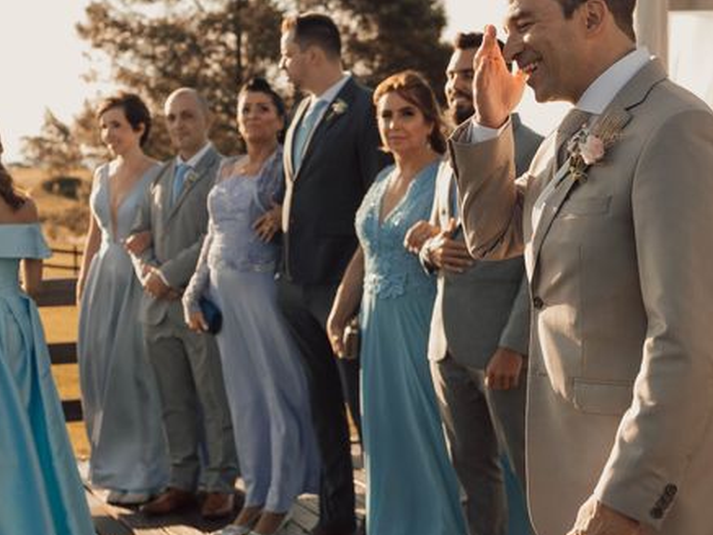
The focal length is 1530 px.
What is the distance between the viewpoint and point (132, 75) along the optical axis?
80.0 ft

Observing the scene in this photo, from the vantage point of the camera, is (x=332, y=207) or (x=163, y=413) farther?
(x=163, y=413)

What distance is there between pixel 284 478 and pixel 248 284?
715mm

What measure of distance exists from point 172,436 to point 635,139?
176 inches

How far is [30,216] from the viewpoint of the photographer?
479 cm

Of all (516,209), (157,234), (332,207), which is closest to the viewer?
(516,209)

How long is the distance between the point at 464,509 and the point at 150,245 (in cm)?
247

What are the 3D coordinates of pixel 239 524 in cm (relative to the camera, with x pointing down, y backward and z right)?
(95, -564, -43)

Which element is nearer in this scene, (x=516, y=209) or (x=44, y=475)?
(x=516, y=209)

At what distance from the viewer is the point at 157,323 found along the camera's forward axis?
245 inches

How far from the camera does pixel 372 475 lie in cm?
465

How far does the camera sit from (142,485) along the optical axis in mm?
6392

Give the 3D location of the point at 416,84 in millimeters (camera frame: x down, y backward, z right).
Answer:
(-534, -4435, 176)

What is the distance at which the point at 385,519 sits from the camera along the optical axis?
460 cm

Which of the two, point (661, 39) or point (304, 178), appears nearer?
point (661, 39)

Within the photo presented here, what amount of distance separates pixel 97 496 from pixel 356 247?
2.15 meters

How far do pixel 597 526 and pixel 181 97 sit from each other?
178 inches

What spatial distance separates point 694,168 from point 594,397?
35cm

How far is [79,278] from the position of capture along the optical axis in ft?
22.6

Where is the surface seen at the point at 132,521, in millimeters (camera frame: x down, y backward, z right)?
(1001, -6031, -882)

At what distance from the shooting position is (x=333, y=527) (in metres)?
5.22

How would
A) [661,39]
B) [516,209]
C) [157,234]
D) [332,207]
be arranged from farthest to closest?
[157,234] → [332,207] → [661,39] → [516,209]

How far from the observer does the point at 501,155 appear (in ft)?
7.65
